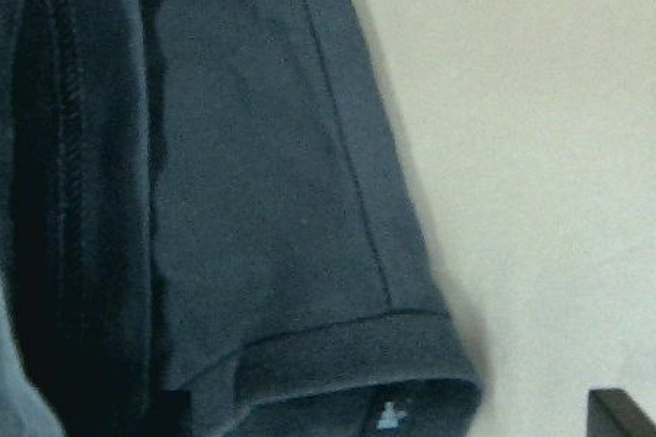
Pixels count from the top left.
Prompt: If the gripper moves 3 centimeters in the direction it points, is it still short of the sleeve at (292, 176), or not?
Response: Yes

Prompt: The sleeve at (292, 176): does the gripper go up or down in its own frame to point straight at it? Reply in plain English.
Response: For pointing at the sleeve at (292, 176), the required vertical shift in gripper coordinates is up.

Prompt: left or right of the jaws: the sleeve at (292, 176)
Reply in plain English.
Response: Compared with the jaws, the sleeve at (292, 176) is off to the left.

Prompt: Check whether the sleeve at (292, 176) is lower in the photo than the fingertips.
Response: No.

